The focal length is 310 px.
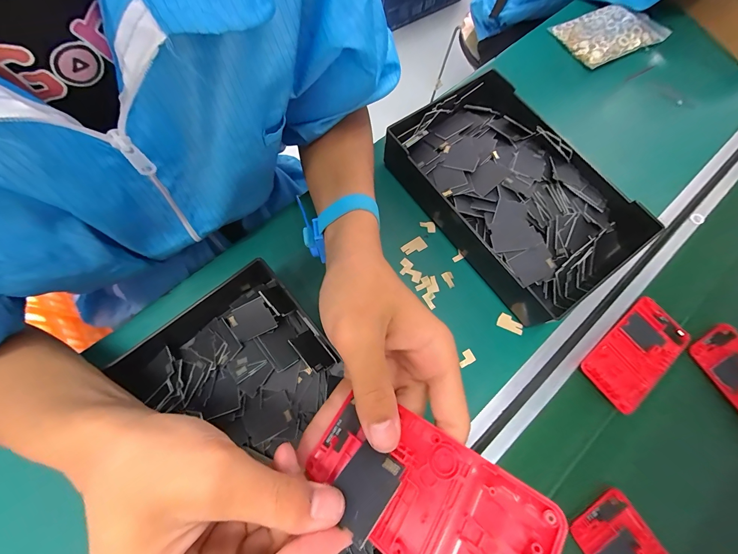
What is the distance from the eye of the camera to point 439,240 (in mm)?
359

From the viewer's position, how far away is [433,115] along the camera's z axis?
1.140 feet

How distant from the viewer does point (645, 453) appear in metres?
0.330

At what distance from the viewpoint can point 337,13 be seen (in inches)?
8.04

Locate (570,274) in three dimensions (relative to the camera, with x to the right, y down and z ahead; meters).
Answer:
(0.201, -0.002, 0.312)

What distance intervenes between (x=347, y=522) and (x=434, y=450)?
0.054 m

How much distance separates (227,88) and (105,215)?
12.2cm

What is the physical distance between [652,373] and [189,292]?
0.485 m

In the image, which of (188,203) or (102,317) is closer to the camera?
(188,203)

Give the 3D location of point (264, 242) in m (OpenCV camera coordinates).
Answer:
(-0.120, -0.039, 0.361)

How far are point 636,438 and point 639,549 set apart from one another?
0.343 feet

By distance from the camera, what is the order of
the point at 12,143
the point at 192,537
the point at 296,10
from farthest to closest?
the point at 296,10 → the point at 12,143 → the point at 192,537

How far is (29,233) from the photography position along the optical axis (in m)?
0.208

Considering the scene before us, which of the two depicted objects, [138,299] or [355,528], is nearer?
[355,528]

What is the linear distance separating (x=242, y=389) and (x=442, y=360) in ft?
0.619

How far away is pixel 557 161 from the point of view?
1.105ft

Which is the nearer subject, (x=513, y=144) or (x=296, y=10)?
(x=296, y=10)

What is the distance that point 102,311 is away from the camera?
0.419m

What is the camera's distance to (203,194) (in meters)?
0.263

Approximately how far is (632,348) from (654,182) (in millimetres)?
577

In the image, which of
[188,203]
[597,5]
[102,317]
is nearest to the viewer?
[188,203]

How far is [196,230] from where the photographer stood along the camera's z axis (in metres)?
0.280

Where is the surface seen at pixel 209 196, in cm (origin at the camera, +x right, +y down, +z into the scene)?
(-13.4, -6.8, 26.4)
